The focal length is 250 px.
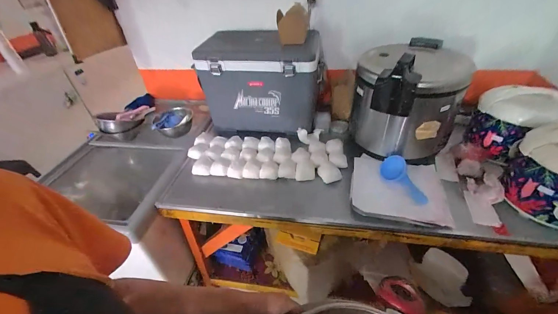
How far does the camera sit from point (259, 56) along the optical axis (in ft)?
3.404

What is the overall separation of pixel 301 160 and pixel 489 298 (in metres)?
1.012

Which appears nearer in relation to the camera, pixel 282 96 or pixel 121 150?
pixel 282 96

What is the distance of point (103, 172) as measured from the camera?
1.325 metres

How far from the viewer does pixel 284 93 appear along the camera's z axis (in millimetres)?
1034

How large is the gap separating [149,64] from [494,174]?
5.412 feet

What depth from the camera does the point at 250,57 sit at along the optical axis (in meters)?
1.005

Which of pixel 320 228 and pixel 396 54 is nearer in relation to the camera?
pixel 320 228

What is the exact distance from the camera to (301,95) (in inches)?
41.16

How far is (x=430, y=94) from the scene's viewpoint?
2.603 ft

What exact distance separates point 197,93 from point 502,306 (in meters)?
1.740

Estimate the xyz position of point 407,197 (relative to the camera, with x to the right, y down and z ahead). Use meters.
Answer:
(0.415, 0.130, 0.818)

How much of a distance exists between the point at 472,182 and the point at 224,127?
1.019 m

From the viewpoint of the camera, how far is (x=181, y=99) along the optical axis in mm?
1509

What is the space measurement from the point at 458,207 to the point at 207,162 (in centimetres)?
89.4

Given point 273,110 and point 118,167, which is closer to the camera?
point 273,110

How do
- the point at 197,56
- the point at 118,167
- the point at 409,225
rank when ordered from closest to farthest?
the point at 409,225
the point at 197,56
the point at 118,167

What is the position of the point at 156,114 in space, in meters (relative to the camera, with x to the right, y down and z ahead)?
(-0.614, -0.211, 1.272)

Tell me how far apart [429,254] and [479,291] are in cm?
22.5

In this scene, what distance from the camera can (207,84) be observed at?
110.4cm

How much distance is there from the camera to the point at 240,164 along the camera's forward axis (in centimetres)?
99.0

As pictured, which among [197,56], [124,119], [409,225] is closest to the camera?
[409,225]

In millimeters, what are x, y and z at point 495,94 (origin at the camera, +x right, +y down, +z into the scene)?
(767, -222, 899)
